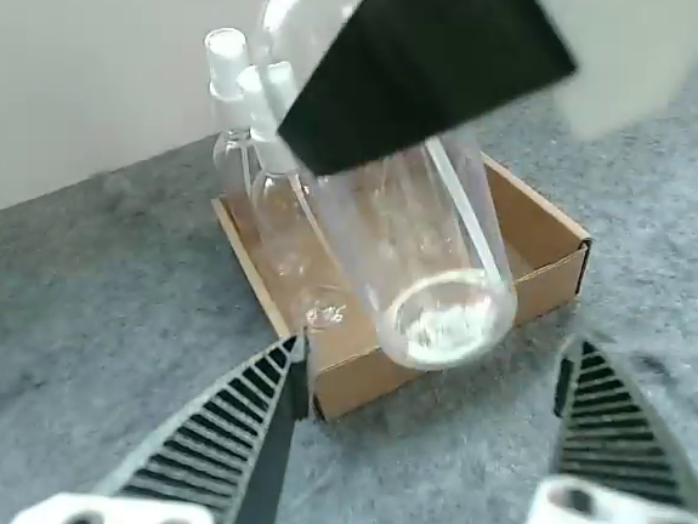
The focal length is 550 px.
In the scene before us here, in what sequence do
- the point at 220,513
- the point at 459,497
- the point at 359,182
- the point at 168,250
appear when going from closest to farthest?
1. the point at 220,513
2. the point at 359,182
3. the point at 459,497
4. the point at 168,250

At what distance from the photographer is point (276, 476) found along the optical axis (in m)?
0.10

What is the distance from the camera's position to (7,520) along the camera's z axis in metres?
0.25

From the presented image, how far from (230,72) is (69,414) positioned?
193 mm

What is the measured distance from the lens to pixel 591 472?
84 mm

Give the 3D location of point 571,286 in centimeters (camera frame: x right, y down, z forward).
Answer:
(11.3, 1.3, 28.1)

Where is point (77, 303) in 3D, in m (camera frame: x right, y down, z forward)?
(-0.171, 0.026, 0.344)

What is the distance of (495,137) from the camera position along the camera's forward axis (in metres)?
0.40

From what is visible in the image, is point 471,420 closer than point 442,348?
No

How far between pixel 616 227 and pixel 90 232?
0.35 metres

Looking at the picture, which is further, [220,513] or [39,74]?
[39,74]

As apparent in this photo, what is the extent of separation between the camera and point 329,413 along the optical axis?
0.25 meters

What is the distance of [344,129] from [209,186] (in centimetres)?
34.0

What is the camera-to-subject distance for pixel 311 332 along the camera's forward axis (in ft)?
0.97

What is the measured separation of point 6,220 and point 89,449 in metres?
0.24

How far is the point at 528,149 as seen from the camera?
0.39 metres

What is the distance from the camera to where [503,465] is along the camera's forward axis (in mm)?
235

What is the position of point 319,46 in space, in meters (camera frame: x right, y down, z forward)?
(-0.006, -0.041, 0.105)

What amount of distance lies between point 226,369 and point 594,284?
0.658ft

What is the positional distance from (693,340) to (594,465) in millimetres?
218

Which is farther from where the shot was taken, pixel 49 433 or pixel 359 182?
pixel 49 433

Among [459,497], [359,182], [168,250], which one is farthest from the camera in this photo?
[168,250]

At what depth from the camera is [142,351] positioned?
30.8cm
